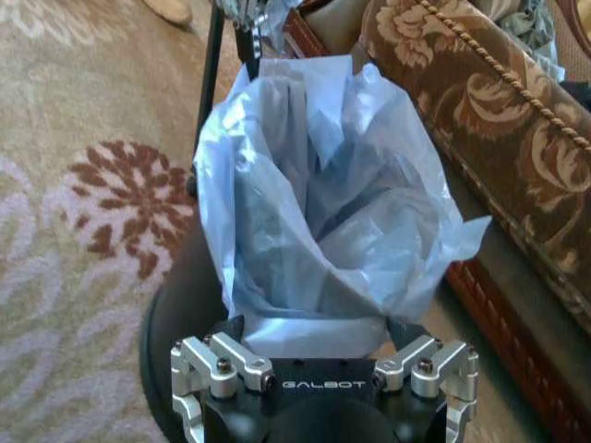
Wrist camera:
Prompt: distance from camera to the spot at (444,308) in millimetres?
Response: 860

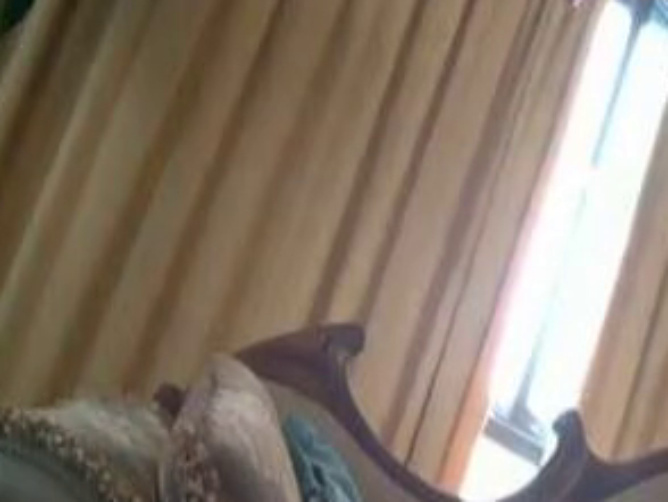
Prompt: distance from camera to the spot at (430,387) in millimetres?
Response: 2269

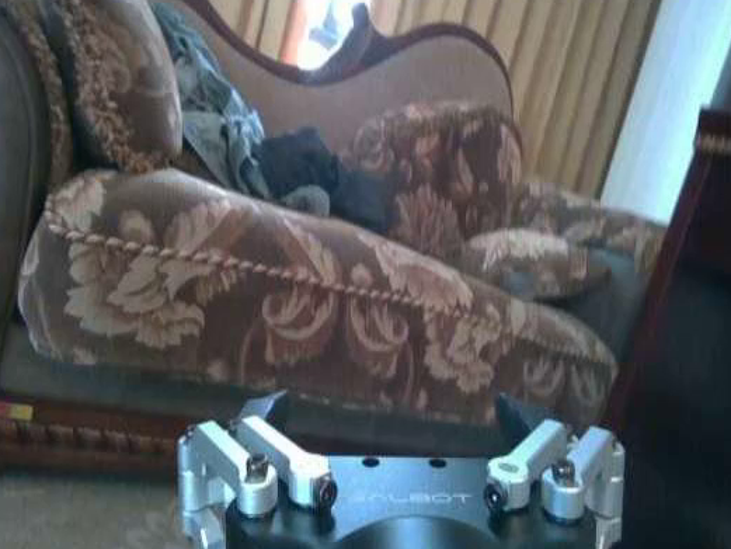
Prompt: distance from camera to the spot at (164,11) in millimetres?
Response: 1324

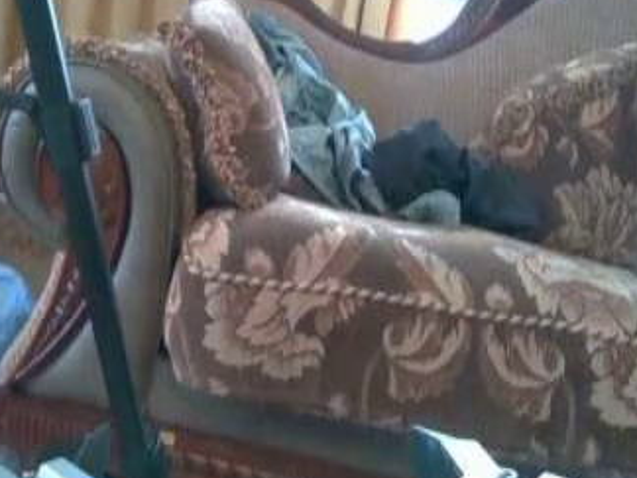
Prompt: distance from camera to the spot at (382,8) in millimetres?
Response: 2394

